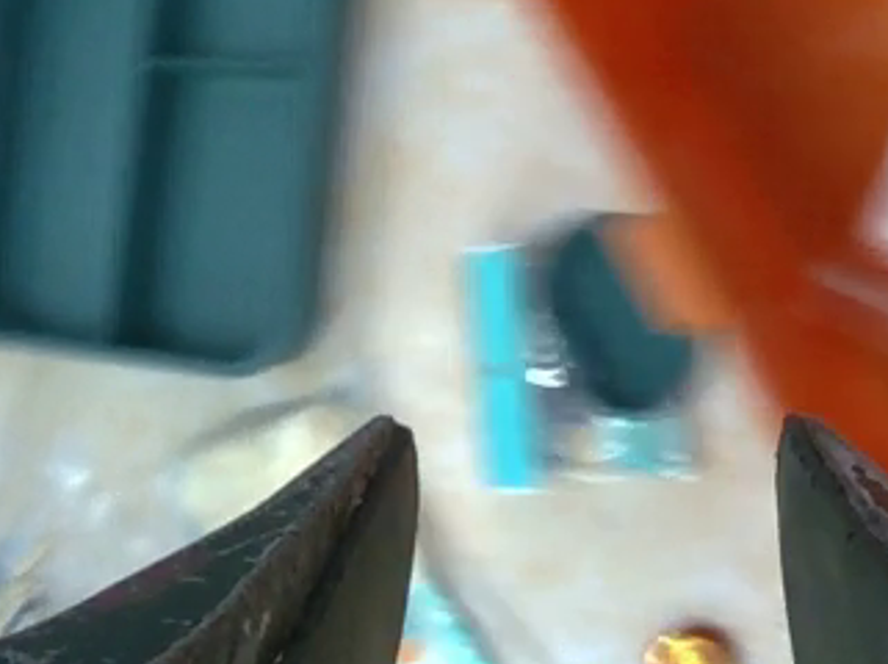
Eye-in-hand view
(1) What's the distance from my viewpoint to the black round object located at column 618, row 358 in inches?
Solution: Close to 10.6 in.
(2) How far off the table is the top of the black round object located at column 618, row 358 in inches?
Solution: Its top is 4.5 in up.
